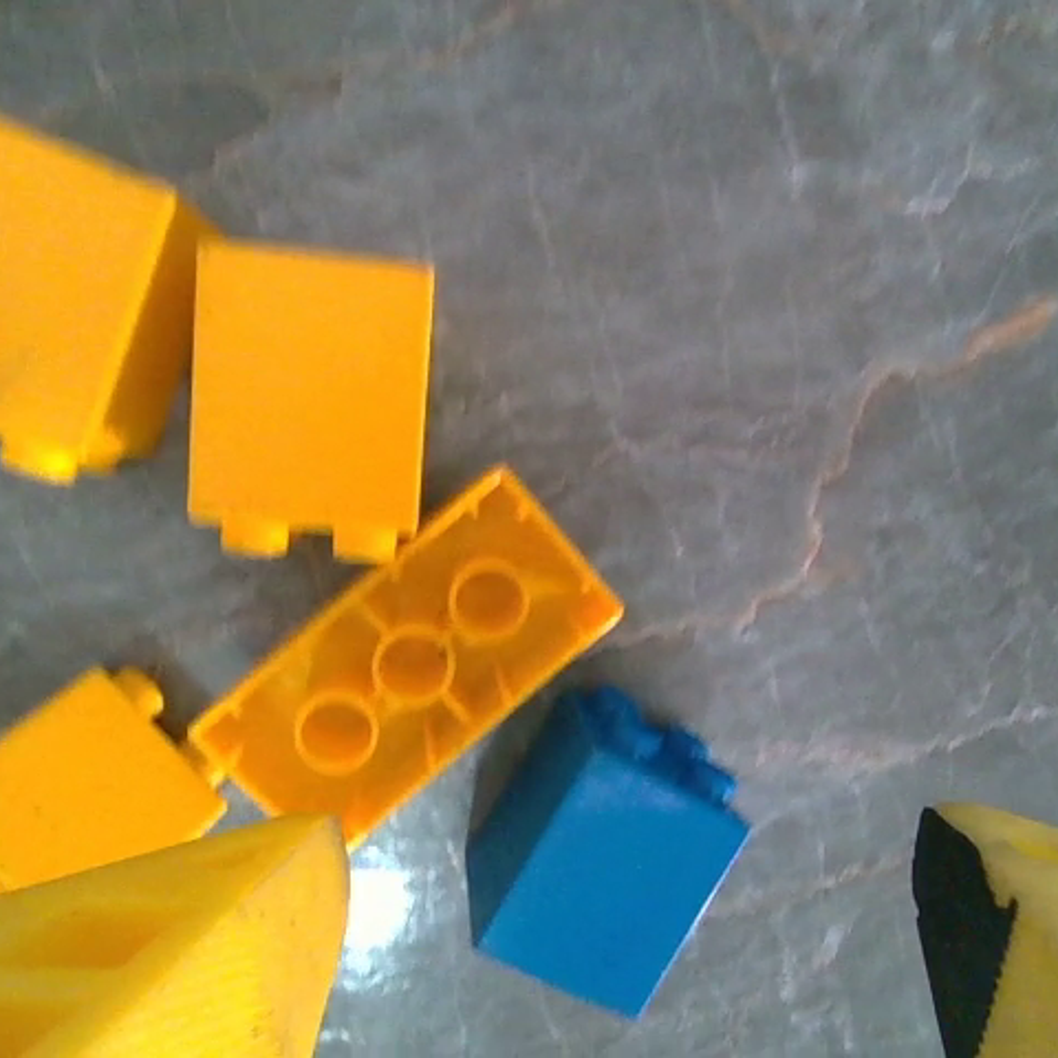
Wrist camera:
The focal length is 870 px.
If this photo were flipped top-to-bottom, would the yellow block at pixel column 311, row 340 appear to the left or right of the blue lego at pixel column 602, row 854? -> Left.
Would shifting the yellow block at pixel column 311, row 340 a little to the left in the picture bring it closer to the blue lego at pixel column 602, row 854 there? -> No.
